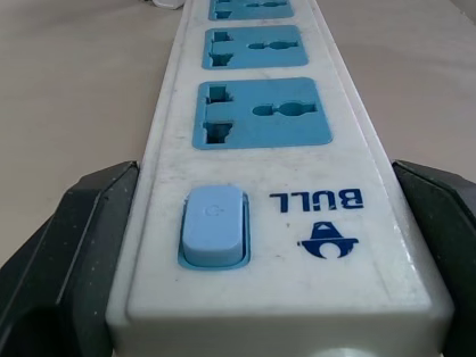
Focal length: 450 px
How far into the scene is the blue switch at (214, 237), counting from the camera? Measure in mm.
75mm

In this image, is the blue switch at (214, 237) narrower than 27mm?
yep

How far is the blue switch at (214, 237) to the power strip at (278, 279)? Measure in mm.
12mm

